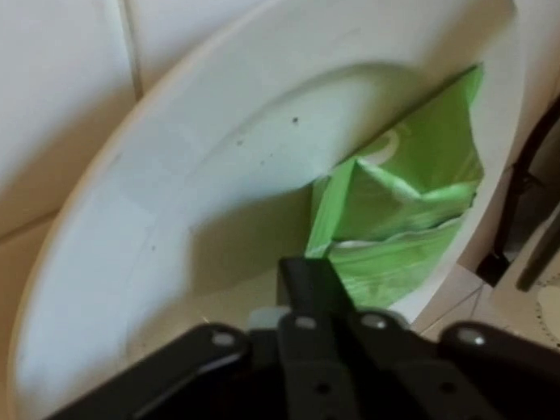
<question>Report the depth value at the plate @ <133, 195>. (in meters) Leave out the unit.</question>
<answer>0.139</answer>
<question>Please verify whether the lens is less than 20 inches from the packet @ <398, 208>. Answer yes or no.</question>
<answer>Yes</answer>
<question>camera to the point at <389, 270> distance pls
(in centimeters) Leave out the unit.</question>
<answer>20.9</answer>
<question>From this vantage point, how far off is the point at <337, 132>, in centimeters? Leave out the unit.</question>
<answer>19.1</answer>
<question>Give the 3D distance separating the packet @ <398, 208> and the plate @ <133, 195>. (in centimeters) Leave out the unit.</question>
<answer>9.1</answer>
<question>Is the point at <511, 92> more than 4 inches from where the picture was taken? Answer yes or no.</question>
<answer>Yes</answer>
